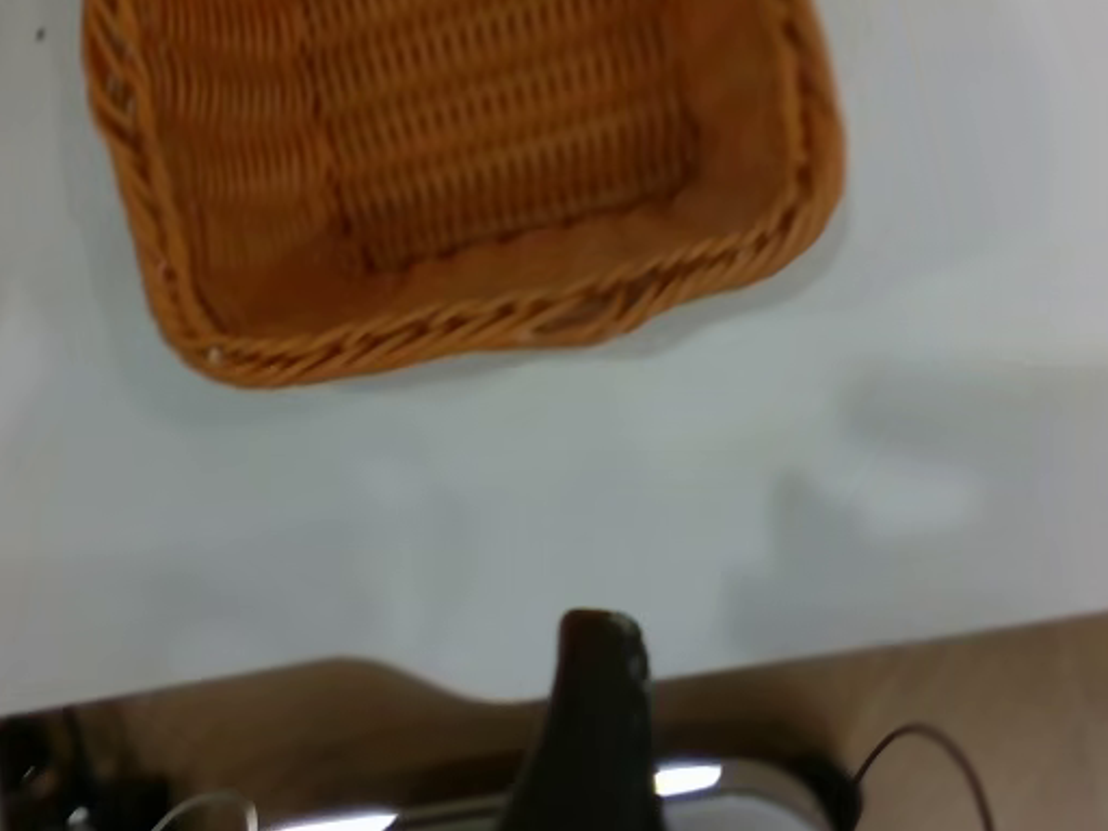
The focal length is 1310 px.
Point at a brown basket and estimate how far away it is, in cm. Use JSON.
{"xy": [451, 83], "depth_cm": 44.2}
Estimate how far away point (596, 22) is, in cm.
43.4
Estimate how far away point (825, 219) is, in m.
0.329
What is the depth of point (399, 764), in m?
1.205
